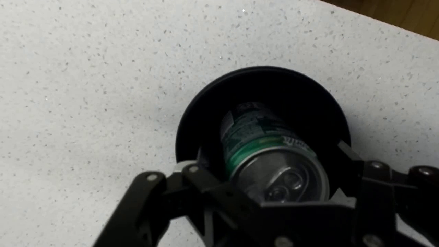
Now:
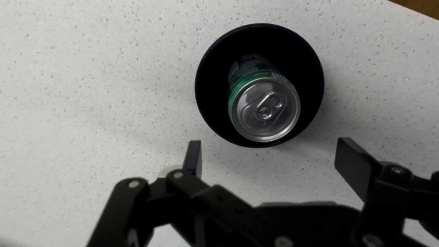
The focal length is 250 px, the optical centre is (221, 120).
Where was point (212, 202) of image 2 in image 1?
on the gripper
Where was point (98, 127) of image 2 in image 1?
[58, 195]
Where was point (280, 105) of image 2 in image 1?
[300, 185]
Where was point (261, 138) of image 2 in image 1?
hidden
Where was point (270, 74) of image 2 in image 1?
[281, 141]
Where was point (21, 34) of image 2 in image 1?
out of view
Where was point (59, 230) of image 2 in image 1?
out of view
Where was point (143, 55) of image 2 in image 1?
[112, 105]
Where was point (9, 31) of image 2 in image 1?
out of view
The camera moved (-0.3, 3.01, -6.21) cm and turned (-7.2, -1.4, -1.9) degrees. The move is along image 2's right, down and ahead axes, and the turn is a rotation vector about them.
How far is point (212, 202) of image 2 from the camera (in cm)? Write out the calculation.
Same point in image 1: it moves with the camera, so can't triangulate
Depth ≈ 8.7 cm
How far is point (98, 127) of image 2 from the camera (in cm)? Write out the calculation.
Same point in image 1: (58, 195)
Lens distortion: small
Corrected for the turn = (58, 195) rotated by (7.2, 1.4, 1.9) degrees = (69, 156)
Shift in x = 69 - 98 = -29 px
Pixels from centre = 69 - 221 = -152 px
Depth = (focal length · move right - pixels from centre · move ahead) / shift = (250 · (-0.3) - (-152) · (-6.21)) / (-29) = (-75 - 943.92) / (-29) = -1018.92 / (-29) = 35.1 cm
